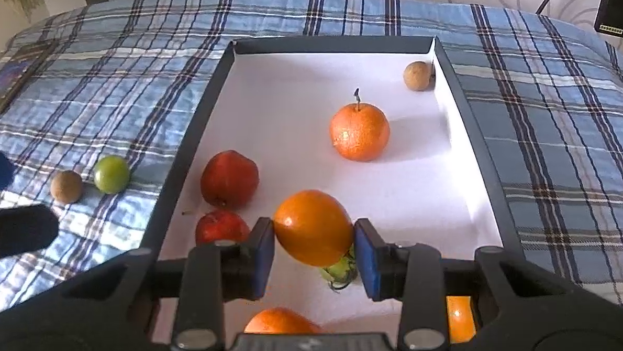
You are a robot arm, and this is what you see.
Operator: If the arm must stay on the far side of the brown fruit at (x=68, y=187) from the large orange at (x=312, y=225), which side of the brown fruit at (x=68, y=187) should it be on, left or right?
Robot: Left
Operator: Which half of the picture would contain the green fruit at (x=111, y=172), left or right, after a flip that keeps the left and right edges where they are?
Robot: Left
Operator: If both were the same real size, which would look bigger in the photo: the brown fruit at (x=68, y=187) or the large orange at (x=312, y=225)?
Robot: The large orange
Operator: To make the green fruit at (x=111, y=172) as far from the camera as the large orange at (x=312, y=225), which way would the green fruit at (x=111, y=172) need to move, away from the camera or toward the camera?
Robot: Toward the camera
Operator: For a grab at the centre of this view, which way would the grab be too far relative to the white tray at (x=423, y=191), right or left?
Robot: Left
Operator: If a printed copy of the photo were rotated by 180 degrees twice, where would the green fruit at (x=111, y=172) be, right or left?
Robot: Left
